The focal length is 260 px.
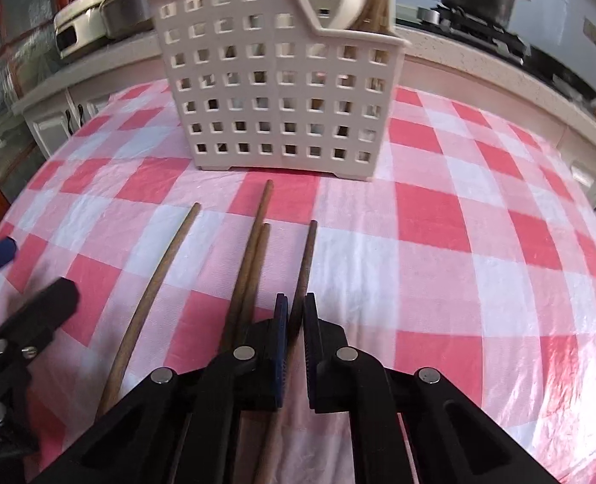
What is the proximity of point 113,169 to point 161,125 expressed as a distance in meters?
0.083

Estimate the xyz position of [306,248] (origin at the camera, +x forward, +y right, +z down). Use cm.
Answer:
(15.5, 0.5, 0.4)

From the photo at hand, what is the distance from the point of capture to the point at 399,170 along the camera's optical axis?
200mm

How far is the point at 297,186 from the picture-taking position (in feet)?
0.611

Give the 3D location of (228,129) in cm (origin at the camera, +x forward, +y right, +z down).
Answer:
(16.5, -4.8, -7.7)

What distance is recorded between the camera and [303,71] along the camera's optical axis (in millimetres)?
126

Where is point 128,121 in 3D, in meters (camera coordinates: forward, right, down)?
(0.277, -0.231, -0.164)

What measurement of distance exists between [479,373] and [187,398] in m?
0.141

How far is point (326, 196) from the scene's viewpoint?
0.591ft

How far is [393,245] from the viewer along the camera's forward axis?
156mm

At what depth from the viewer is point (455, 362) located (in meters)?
0.111

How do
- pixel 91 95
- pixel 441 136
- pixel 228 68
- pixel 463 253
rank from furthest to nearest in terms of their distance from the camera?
pixel 91 95, pixel 441 136, pixel 463 253, pixel 228 68

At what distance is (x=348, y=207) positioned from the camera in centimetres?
17.4

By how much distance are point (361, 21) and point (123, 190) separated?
0.756ft

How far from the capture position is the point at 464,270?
14.4 cm

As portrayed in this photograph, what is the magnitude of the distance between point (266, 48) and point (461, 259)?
175mm

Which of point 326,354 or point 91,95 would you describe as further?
point 91,95

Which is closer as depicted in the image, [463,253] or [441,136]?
[463,253]

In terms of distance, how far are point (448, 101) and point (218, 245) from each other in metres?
0.383

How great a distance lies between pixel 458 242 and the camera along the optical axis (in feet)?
0.517

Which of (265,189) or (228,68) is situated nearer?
(228,68)

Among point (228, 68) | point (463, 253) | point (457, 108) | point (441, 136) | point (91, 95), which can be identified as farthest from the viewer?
point (91, 95)

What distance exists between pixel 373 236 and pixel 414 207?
0.045 metres
